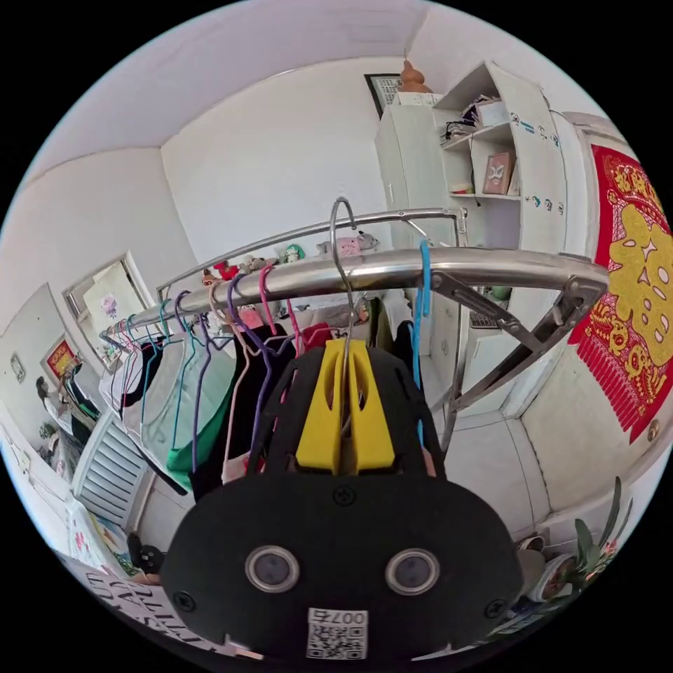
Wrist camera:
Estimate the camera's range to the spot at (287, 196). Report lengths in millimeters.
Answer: 1854
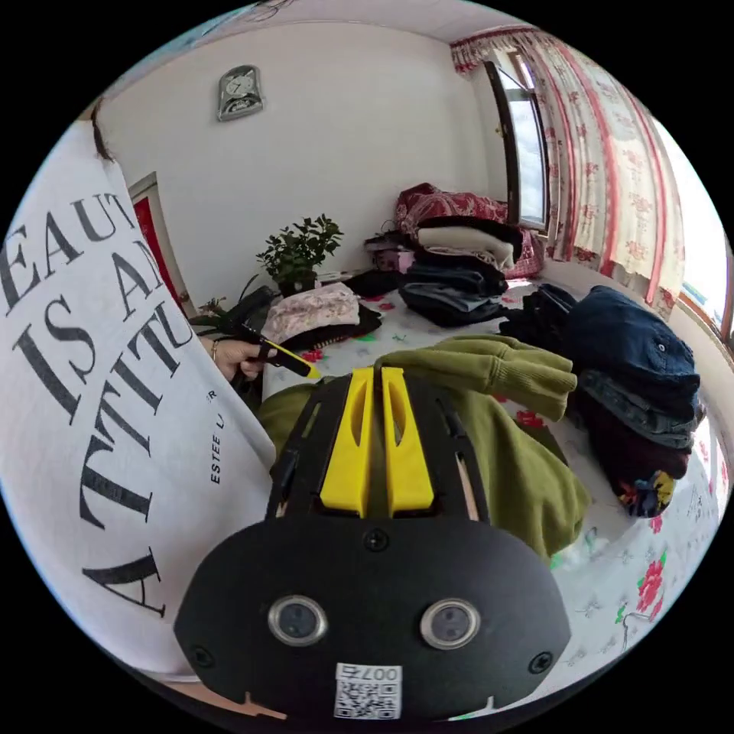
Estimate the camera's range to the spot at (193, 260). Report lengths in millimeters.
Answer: 1181
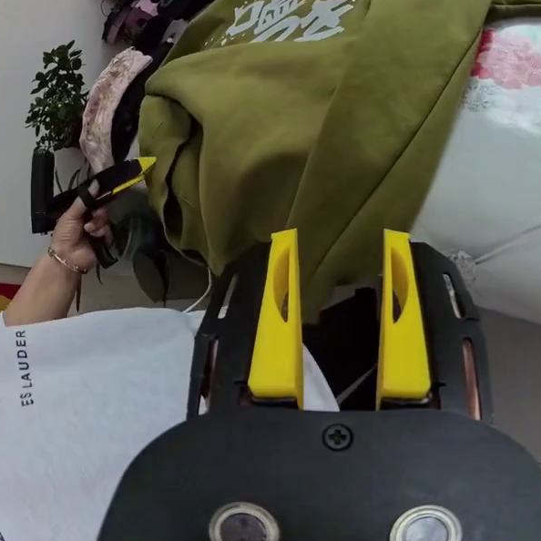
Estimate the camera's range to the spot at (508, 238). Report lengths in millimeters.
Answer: 127
